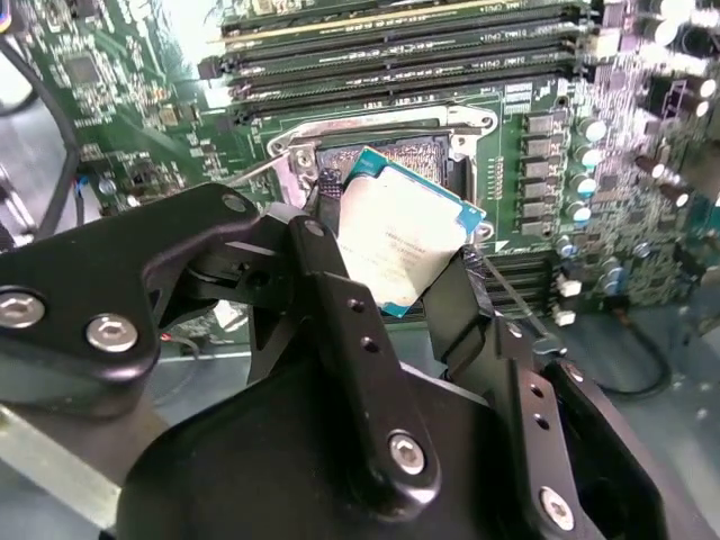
the cpu-the surface at 66,19 closer to camera: the cpu
